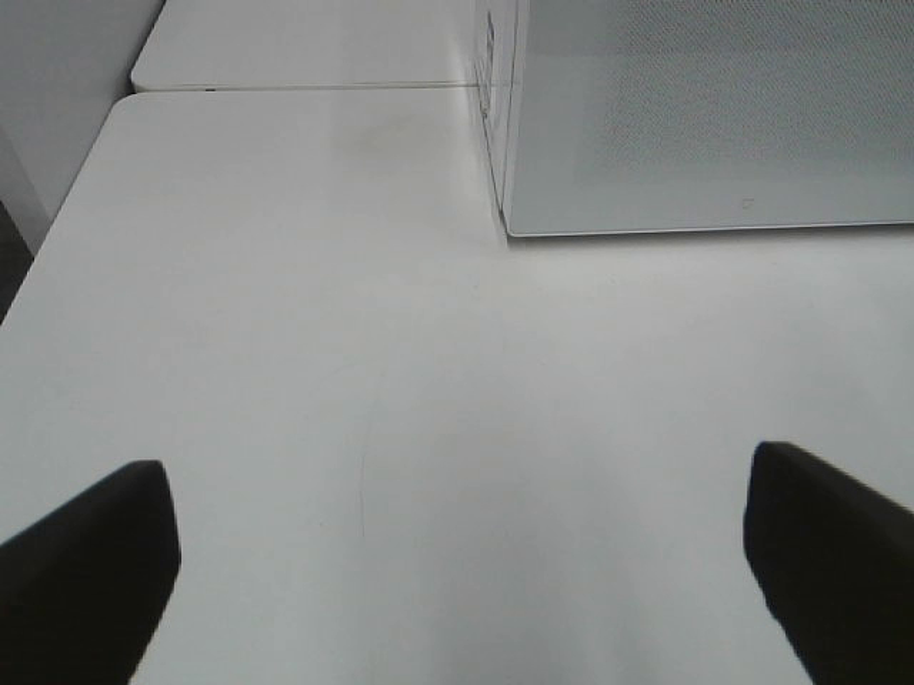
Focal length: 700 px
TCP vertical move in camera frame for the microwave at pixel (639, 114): Up.
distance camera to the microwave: 465 mm.
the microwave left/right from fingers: Right: 127 mm.
